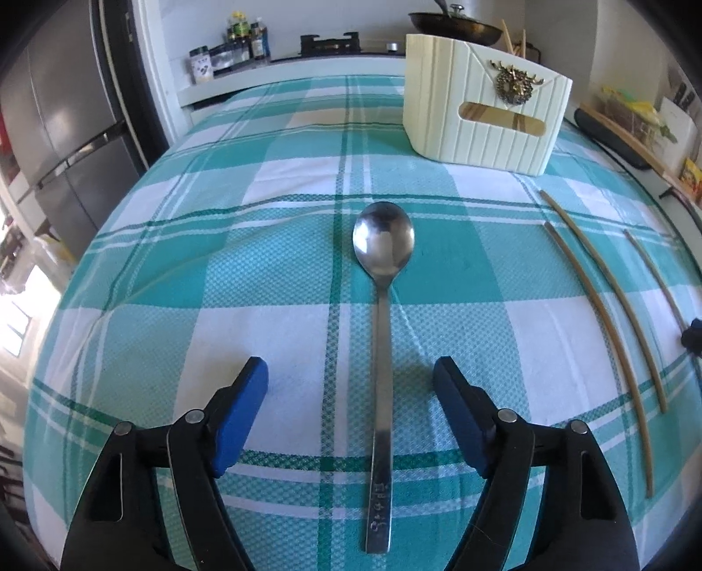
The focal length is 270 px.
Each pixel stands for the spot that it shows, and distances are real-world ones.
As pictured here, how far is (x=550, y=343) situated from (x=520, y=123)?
204mm

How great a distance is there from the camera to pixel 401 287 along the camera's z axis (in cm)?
14.8

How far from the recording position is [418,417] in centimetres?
10.7

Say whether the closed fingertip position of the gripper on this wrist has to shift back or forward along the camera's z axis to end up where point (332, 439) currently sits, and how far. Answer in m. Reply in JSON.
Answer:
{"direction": "back", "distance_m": 0.028}

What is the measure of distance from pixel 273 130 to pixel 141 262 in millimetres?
235

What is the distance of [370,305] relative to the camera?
0.141m

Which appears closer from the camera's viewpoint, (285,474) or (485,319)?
(285,474)

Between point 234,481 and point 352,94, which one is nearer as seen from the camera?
point 234,481

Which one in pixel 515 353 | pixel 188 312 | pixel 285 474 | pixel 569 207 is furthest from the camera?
pixel 569 207

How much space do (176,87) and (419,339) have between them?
2.677 feet

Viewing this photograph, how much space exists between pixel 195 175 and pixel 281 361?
9.38 inches

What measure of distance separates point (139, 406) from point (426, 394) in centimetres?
15.1

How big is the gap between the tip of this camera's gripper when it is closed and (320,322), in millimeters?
24

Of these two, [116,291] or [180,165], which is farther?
[180,165]

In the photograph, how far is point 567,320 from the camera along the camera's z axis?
0.128 metres

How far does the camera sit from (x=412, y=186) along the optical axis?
0.673ft

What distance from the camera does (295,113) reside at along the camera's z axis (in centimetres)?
33.7

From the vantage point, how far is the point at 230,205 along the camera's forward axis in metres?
0.201

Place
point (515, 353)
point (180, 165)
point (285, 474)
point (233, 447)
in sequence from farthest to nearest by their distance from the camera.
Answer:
point (180, 165) → point (515, 353) → point (285, 474) → point (233, 447)

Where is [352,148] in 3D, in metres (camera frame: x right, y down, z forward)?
(0.004, -0.145, 0.249)

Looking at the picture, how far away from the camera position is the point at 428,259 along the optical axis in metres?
0.158

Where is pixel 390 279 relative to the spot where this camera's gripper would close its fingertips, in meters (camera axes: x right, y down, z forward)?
(0.023, -0.041, 0.017)

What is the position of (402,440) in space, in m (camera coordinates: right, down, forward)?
(0.023, 0.063, 0.101)

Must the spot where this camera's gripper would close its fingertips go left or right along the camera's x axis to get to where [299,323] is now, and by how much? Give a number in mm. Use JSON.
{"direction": "left", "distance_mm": 25}

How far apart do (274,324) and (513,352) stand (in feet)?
0.414

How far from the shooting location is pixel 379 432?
0.335 feet

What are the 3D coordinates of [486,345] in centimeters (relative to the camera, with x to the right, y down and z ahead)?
(7.1, 2.8, 12.4)
